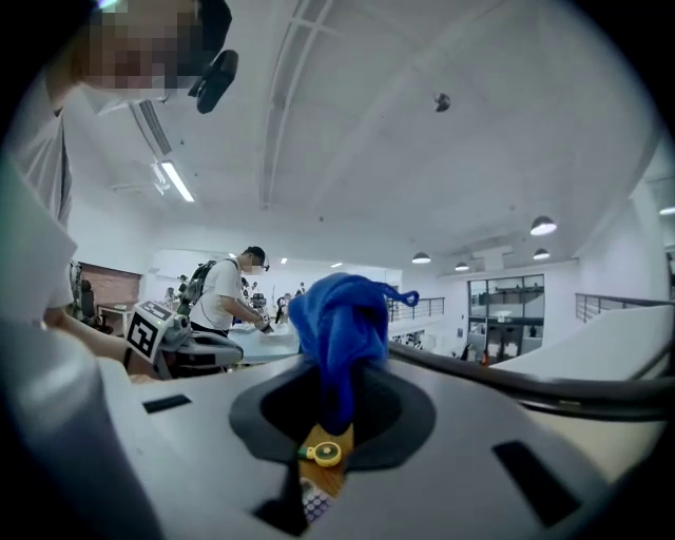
- farther item, pixel x=264, y=370 vs pixel x=308, y=333: pixel x=308, y=333
- camera-to-pixel x=274, y=297 distance: 14.6 ft
- sensor-to-pixel x=234, y=149 distance: 6.5 ft
- Distance (pixel x=250, y=150, pixel x=401, y=222): 12.7 ft
- pixel x=250, y=150 depth estimate: 6.8 ft
- camera depth of pixel x=251, y=164: 7.7 ft
- camera range to pixel x=401, y=222: 13.6 ft
